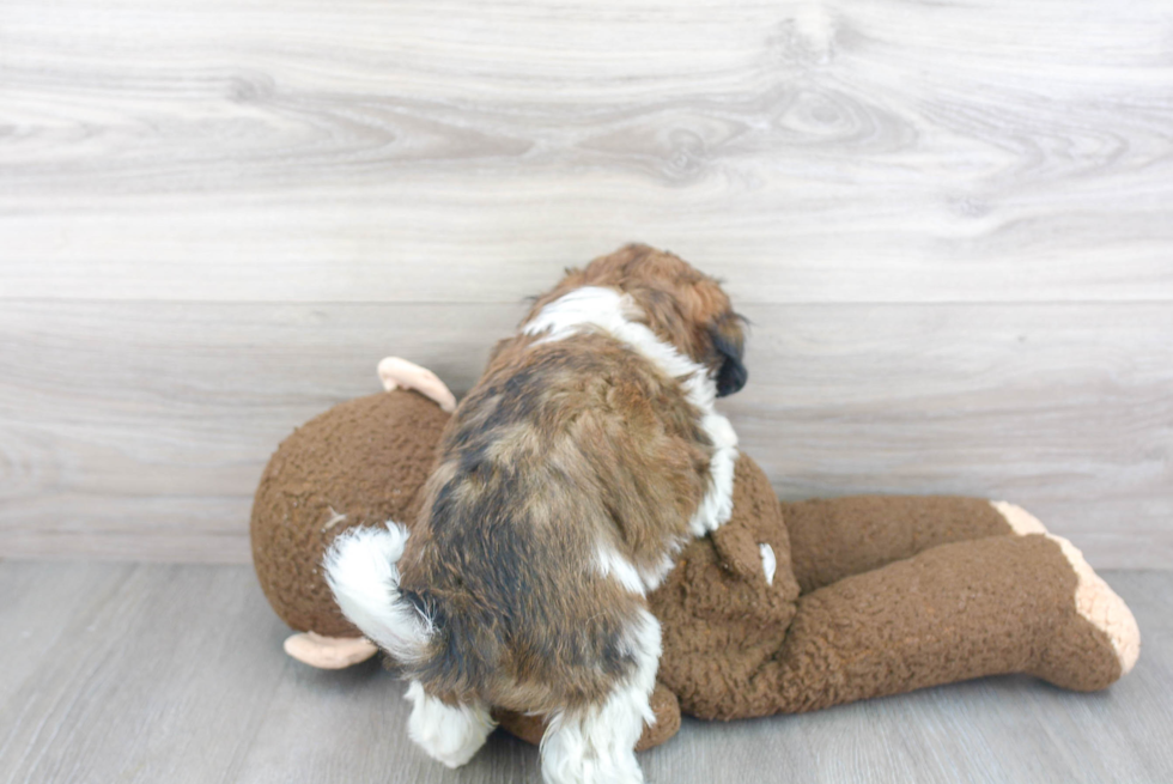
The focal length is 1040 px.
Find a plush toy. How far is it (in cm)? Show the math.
Position in the image: (730, 579)
Opposite edges: (257, 508), (1137, 639)
Apparent size = √((1137 − 257)² + (639 − 508)²) = 890 px
Real size ≈ 54.0 cm
Depth = focal length × real size / apparent size = 1040 × 54.0 / 890 = 63.1 cm
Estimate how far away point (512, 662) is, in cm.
51.4
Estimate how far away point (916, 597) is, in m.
0.624
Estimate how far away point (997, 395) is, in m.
0.743
